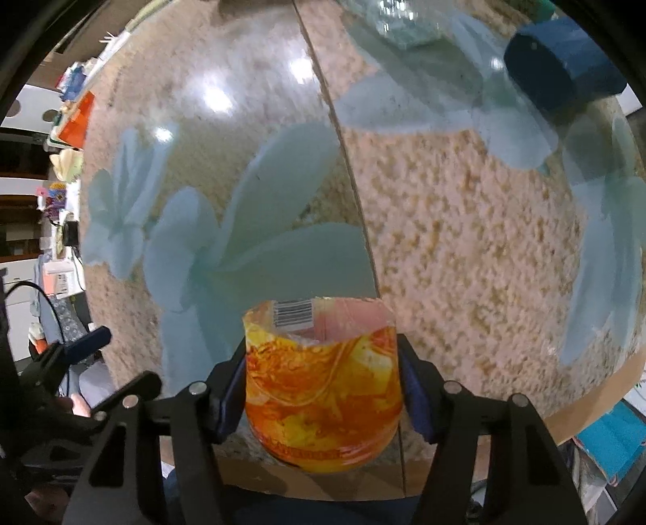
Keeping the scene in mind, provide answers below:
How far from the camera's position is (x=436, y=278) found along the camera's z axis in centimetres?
12.2

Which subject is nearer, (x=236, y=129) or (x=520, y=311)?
(x=520, y=311)

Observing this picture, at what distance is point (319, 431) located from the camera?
0.064 m

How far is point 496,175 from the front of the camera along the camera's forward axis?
10.7 cm

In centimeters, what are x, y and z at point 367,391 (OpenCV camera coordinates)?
(1.3, 3.6, 7.0)

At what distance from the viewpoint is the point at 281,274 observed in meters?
0.139

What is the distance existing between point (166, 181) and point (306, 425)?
18.5 cm

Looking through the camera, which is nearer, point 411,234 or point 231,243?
point 411,234

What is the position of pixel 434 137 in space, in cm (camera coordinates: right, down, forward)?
(6.0, -7.6, 11.2)

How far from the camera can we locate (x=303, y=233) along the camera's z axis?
0.134 m

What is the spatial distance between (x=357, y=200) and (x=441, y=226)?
47 mm

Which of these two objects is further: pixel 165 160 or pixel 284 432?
pixel 165 160

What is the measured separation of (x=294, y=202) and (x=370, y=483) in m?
0.218

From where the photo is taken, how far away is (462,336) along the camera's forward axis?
0.399ft

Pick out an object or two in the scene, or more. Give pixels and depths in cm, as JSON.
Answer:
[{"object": "orange cup", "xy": [323, 388], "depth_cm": 6.7}, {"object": "table", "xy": [464, 242], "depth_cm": 11.6}]

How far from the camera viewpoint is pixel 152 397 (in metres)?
0.110

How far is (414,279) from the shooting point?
0.408 feet

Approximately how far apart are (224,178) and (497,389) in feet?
0.731
